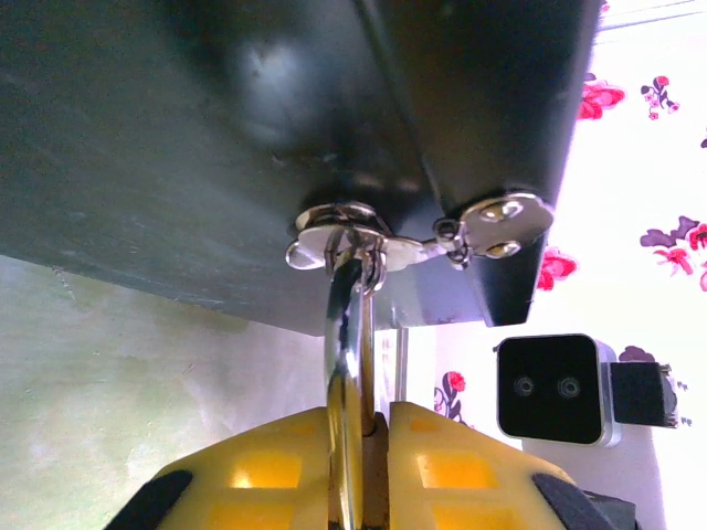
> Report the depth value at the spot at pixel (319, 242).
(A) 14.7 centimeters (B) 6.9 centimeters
(B) 6.9 centimeters
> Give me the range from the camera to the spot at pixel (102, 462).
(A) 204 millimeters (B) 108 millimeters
(B) 108 millimeters
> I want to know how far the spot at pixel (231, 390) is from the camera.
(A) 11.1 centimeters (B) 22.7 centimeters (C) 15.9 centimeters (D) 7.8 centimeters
(C) 15.9 centimeters
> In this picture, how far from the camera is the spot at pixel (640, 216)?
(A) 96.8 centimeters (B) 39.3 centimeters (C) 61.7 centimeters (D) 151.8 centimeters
(C) 61.7 centimeters
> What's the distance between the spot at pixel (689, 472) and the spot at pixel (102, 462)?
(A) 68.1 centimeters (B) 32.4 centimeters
(A) 68.1 centimeters
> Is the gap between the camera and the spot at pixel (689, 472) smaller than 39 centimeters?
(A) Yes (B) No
(B) No
